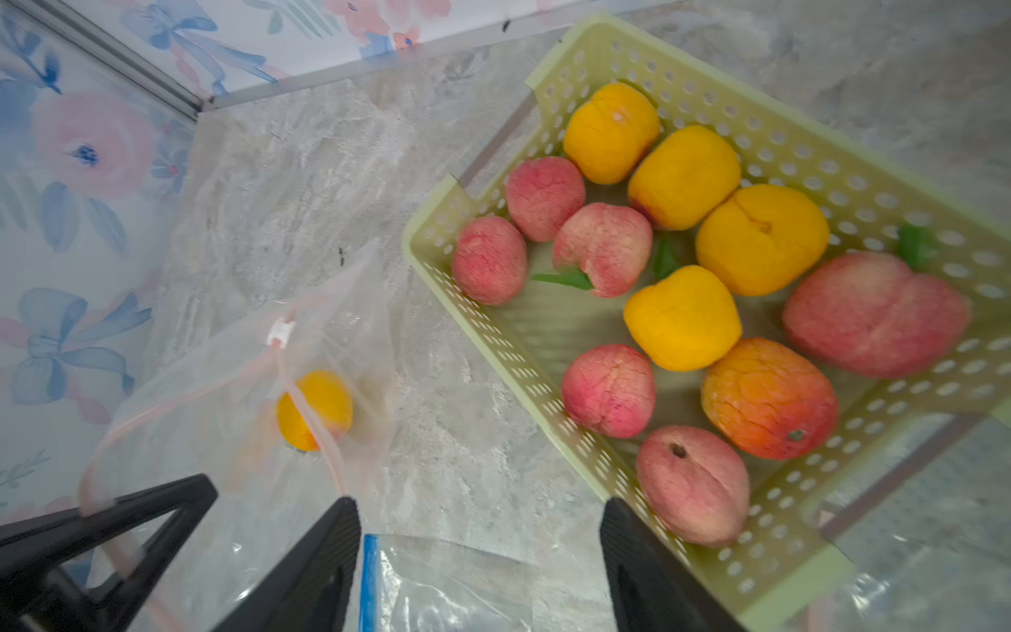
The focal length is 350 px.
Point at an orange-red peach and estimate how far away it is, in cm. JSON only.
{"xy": [489, 259], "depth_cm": 27.7}
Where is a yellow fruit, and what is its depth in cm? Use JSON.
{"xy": [612, 130], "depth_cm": 26.1}
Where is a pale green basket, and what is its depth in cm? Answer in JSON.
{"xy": [781, 564], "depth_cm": 17.1}
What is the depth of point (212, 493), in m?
0.204
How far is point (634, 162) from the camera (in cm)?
26.9
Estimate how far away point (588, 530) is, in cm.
27.3
